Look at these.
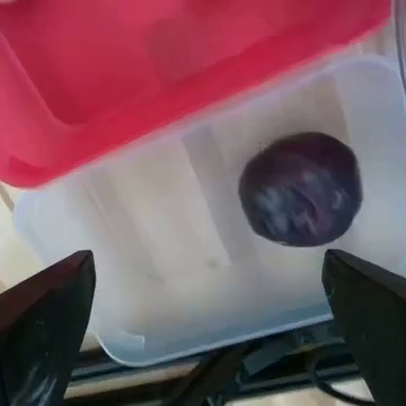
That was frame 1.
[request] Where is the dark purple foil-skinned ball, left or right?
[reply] Right
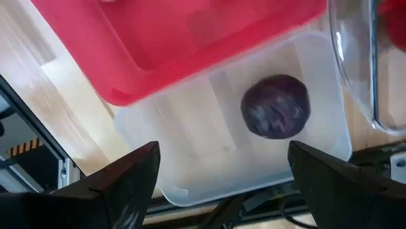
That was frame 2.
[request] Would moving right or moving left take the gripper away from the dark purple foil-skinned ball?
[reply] Left
